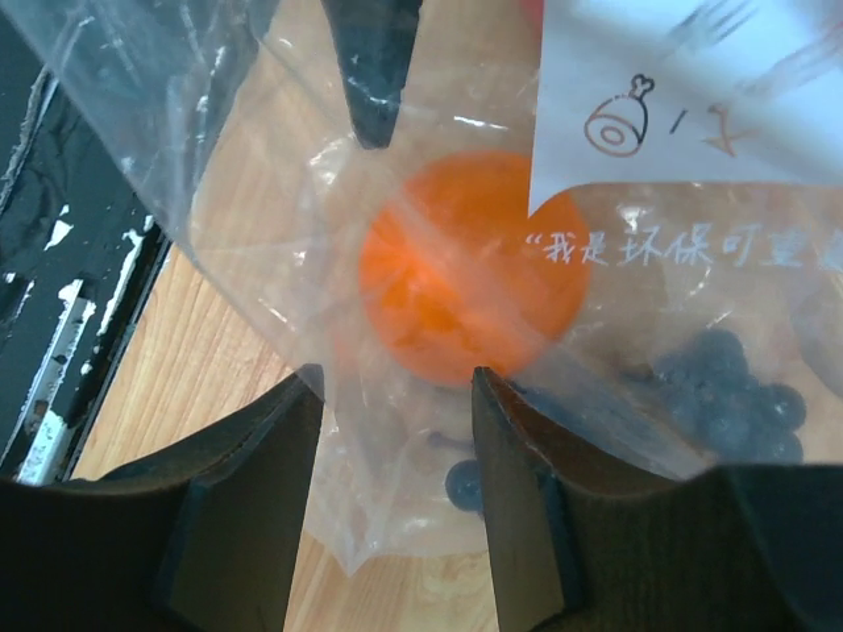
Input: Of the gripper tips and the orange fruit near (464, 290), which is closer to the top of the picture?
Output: the orange fruit near (464, 290)
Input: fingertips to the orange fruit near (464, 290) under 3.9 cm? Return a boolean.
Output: false
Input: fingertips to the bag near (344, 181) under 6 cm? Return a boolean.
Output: false
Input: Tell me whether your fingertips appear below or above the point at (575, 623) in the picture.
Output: above
